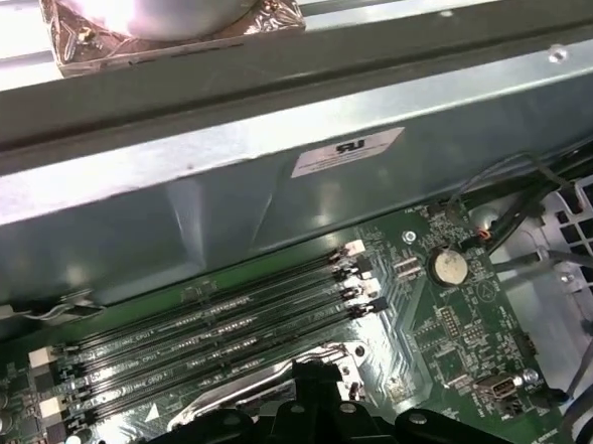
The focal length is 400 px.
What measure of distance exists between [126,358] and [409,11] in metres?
0.302

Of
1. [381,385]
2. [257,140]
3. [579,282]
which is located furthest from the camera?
[579,282]

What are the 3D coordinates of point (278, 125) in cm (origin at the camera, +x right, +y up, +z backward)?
(-0.3, 1.5, -6.3)

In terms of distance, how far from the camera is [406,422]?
0.351 ft

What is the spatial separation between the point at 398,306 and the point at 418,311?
0.040 feet

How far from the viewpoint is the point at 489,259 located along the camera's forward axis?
0.239 m

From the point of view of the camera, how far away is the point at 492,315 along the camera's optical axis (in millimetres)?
228

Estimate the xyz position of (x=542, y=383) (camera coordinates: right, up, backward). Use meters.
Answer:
(0.139, -0.091, -0.223)

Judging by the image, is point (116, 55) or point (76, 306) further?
point (116, 55)

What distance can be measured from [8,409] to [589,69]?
0.236 meters

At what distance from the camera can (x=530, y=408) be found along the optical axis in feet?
0.716

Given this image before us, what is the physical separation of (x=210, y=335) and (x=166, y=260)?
50mm

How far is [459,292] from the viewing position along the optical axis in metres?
0.228

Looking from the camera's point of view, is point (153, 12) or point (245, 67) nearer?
point (245, 67)

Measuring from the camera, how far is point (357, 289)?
0.674ft

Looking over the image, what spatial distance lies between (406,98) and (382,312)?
0.165 m

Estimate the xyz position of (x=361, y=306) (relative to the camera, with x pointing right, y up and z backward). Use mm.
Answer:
(34, -43, -204)

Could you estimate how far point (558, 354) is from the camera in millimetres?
245

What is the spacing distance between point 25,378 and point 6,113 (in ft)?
0.555

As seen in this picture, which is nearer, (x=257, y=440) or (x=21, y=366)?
(x=257, y=440)

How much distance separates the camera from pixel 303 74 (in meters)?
0.064

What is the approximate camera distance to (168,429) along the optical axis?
179mm

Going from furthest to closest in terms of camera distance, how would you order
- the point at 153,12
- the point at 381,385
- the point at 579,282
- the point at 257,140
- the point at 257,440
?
the point at 579,282 → the point at 153,12 → the point at 381,385 → the point at 257,440 → the point at 257,140
